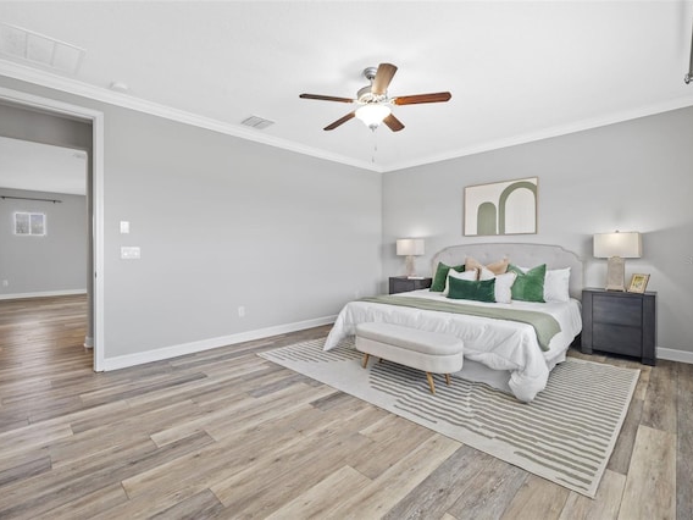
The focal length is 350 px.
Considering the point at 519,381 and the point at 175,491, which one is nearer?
the point at 175,491

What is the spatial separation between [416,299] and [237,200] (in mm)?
2562

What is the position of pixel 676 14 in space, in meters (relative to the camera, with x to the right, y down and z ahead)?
(2.17, -1.62, 2.37)

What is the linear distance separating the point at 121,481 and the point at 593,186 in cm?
525

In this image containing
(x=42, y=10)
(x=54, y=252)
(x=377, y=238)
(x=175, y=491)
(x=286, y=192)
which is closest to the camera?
(x=175, y=491)

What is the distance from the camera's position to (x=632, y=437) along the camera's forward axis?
2.25 metres

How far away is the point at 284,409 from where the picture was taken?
2.64m

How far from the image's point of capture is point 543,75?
3.16 metres

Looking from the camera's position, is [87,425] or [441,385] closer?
[87,425]

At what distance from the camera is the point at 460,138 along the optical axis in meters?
4.86

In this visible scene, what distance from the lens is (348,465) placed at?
1953 mm

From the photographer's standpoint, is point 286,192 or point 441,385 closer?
point 441,385

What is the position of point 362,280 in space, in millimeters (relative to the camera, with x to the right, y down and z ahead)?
(283, 357, 6236)

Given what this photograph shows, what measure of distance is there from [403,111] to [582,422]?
331 centimetres

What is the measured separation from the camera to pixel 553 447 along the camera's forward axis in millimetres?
2128

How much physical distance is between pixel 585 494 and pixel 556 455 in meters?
0.32

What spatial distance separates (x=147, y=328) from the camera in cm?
371

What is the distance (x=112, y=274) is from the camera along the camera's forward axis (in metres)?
3.47

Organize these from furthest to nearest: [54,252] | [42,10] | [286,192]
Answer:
[54,252]
[286,192]
[42,10]

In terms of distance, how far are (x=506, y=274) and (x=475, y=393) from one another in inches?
76.9

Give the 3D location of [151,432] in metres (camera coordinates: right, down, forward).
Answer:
(-1.29, 1.14, 2.29)

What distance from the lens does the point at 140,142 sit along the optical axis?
3.64 metres

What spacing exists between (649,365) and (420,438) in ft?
9.67
